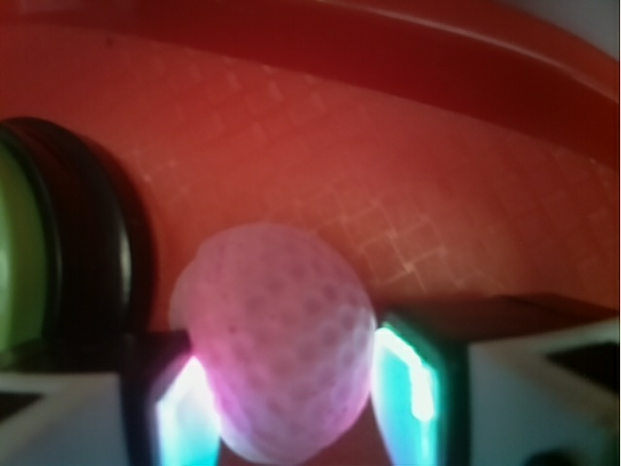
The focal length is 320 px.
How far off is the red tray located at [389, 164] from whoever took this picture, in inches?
3.2
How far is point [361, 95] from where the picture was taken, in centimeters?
8.4
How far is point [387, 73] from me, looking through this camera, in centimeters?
8.3
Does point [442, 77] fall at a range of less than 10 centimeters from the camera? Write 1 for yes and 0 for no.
1
